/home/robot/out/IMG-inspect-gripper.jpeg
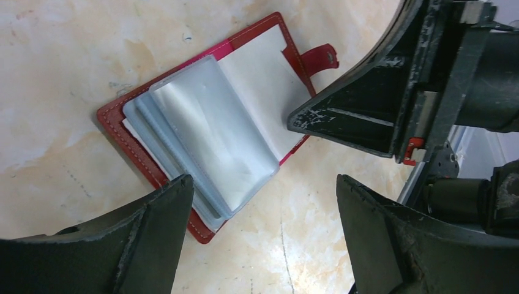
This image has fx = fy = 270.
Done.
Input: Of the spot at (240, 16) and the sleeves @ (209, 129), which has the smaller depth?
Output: That's the sleeves @ (209, 129).
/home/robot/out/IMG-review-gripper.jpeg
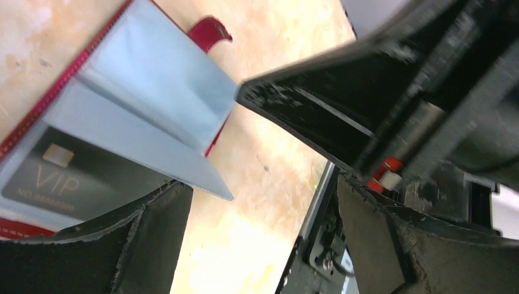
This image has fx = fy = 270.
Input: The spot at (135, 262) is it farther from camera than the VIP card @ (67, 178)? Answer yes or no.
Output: no
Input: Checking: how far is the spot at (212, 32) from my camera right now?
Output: Roughly 21 centimetres.
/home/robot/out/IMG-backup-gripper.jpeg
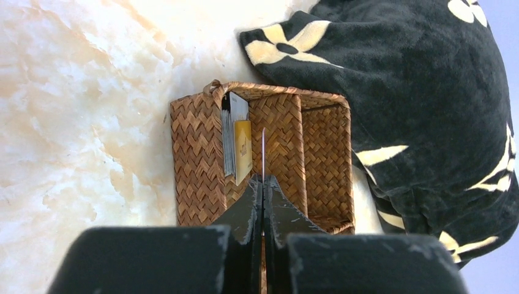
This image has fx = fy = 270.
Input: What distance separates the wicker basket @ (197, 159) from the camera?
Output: Depth: 21 centimetres.
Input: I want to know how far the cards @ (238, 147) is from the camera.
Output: It's about 23 centimetres away.
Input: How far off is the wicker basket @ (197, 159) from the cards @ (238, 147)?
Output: Somewhere around 4 centimetres.
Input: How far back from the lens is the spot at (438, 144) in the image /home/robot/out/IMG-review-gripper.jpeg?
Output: The spot at (438, 144) in the image /home/robot/out/IMG-review-gripper.jpeg sits about 12 centimetres away.
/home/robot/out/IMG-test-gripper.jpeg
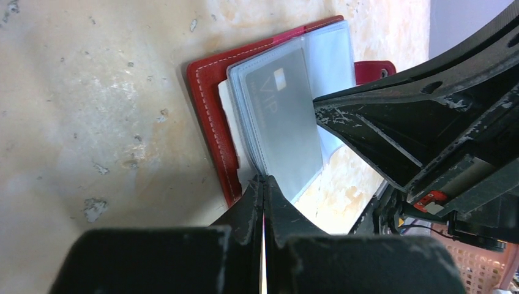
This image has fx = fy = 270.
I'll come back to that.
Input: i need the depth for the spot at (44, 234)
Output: 8 centimetres.
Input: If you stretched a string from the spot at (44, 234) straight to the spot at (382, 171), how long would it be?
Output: Best guess: 17 centimetres.
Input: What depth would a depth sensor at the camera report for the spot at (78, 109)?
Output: I'd estimate 9 centimetres.
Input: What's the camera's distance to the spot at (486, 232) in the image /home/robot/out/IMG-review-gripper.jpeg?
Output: 23 centimetres, roughly.
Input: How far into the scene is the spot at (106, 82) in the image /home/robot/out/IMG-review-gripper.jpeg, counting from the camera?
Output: Depth: 16 centimetres.
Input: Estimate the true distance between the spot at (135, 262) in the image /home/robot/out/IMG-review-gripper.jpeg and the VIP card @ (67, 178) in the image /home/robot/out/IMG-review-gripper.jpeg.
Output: approx 8 centimetres
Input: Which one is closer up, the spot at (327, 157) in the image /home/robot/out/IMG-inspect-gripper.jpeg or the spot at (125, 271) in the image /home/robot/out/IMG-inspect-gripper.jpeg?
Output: The closer one is the spot at (125, 271) in the image /home/robot/out/IMG-inspect-gripper.jpeg.
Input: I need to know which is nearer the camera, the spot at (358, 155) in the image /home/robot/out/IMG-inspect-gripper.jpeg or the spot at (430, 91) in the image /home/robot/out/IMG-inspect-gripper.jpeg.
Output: Closer: the spot at (430, 91) in the image /home/robot/out/IMG-inspect-gripper.jpeg
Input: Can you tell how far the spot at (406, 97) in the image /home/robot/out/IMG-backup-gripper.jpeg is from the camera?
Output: Somewhere near 31 centimetres.
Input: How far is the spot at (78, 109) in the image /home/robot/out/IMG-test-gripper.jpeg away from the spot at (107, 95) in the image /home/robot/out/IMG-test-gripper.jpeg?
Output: Best guess: 1 centimetre.
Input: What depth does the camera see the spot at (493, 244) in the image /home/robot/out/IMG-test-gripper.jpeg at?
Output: Around 30 centimetres.
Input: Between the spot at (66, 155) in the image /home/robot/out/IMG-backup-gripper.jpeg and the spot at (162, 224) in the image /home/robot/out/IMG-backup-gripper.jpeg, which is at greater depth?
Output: My answer is the spot at (162, 224) in the image /home/robot/out/IMG-backup-gripper.jpeg.
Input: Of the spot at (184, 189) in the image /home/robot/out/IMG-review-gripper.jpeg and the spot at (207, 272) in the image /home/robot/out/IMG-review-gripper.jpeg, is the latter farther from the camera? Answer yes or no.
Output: yes
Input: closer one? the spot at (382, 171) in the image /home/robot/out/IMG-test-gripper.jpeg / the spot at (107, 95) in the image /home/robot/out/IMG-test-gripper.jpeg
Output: The spot at (107, 95) in the image /home/robot/out/IMG-test-gripper.jpeg.
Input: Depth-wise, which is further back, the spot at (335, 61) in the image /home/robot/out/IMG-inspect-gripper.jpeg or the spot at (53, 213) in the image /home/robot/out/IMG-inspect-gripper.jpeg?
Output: The spot at (335, 61) in the image /home/robot/out/IMG-inspect-gripper.jpeg is further away.
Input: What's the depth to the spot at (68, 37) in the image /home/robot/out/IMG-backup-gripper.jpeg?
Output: The spot at (68, 37) in the image /home/robot/out/IMG-backup-gripper.jpeg sits about 19 centimetres away.
